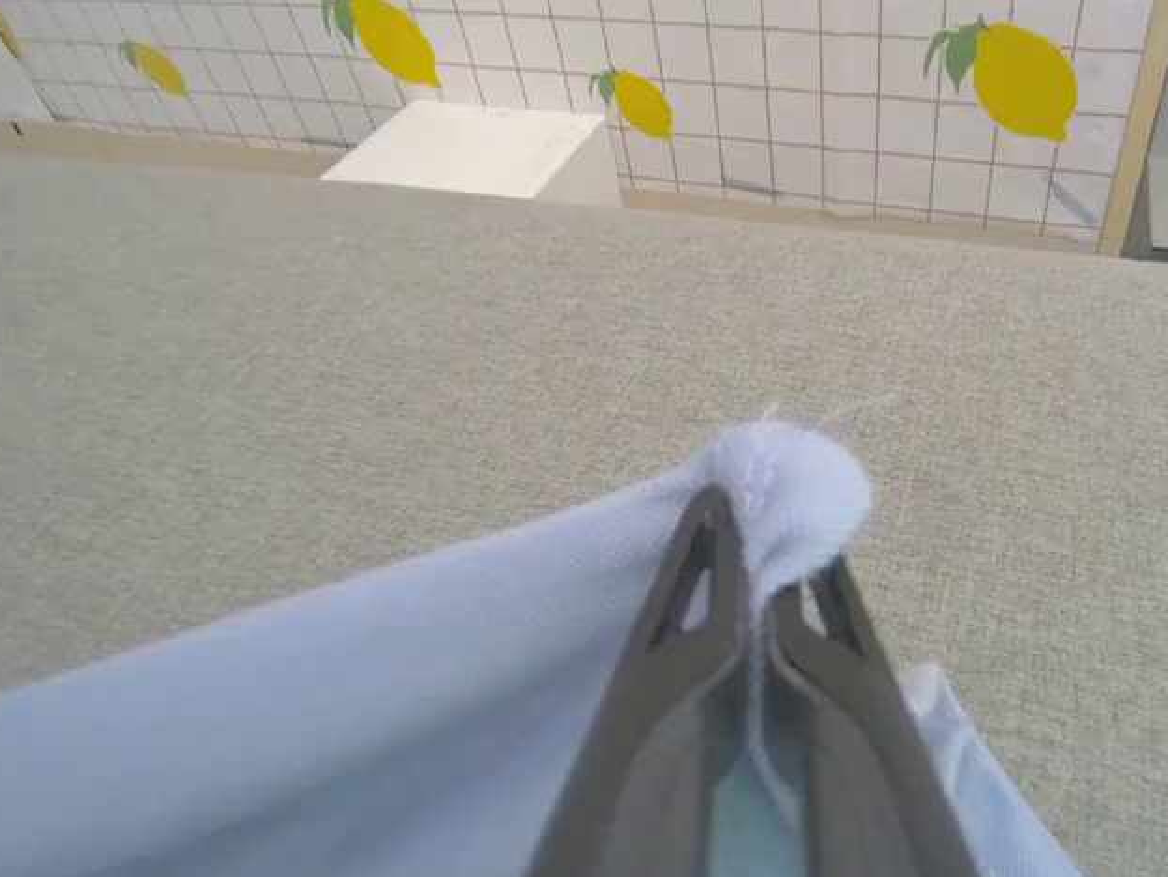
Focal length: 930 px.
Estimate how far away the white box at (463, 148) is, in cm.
86.0
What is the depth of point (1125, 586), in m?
0.200
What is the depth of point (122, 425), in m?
0.268
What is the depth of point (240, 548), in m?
0.229
